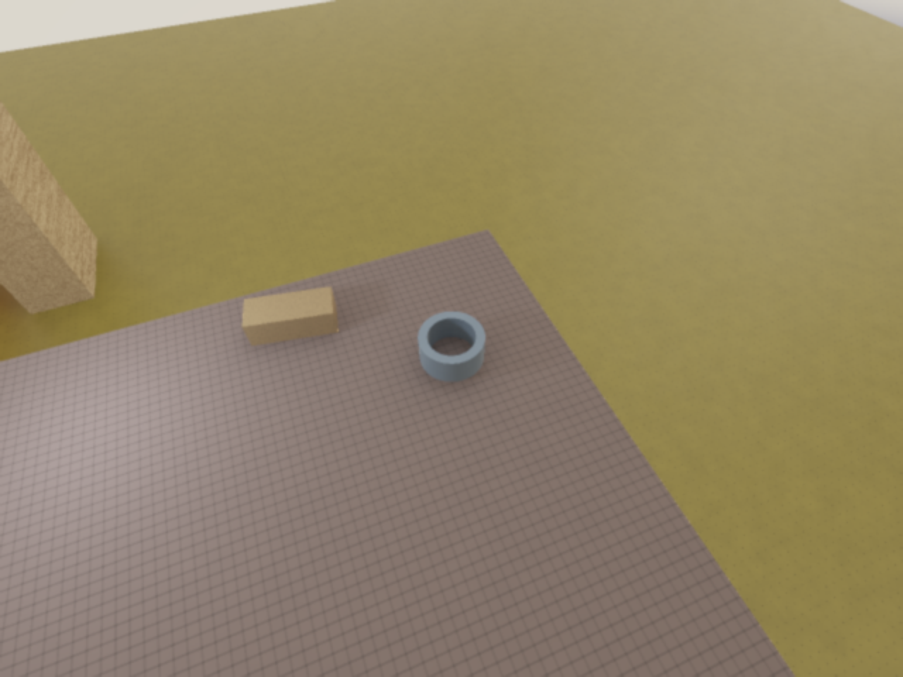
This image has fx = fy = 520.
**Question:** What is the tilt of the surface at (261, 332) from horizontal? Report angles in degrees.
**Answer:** Roughly 89°.

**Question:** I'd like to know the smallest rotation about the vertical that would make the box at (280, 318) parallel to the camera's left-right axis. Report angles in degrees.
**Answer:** Roughly 11°.

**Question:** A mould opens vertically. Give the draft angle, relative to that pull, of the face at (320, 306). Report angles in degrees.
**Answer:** Roughly 89°.

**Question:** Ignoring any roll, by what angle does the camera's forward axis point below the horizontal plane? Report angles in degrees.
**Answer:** Roughly 51°.

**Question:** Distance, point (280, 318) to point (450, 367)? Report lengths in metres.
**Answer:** Roughly 0.287 metres.

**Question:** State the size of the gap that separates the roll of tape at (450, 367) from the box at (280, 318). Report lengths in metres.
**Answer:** Roughly 0.144 metres.

